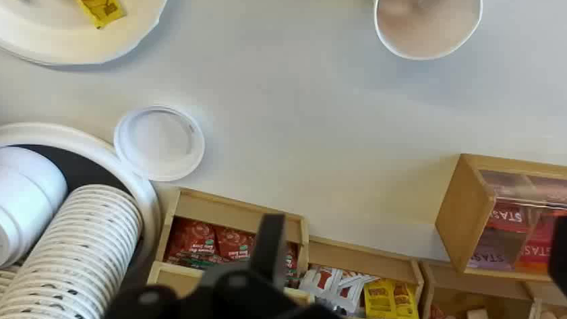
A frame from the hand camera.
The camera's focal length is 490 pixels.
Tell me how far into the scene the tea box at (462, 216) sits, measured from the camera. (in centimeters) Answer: About 55.5 cm.
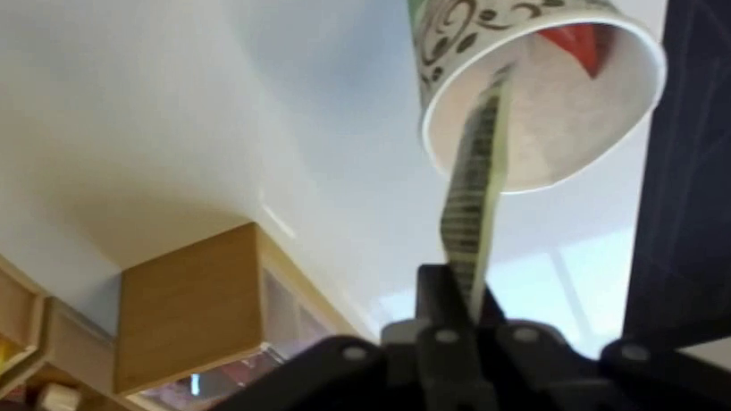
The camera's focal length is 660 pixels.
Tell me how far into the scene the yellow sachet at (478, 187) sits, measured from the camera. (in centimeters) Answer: About 14.9 cm.
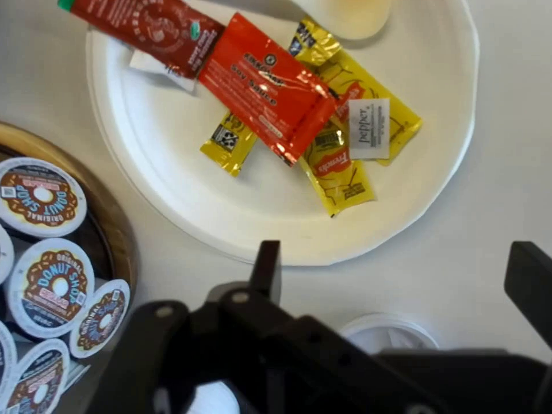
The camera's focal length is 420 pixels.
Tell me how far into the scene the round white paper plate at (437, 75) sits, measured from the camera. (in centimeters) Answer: About 23.8 cm.
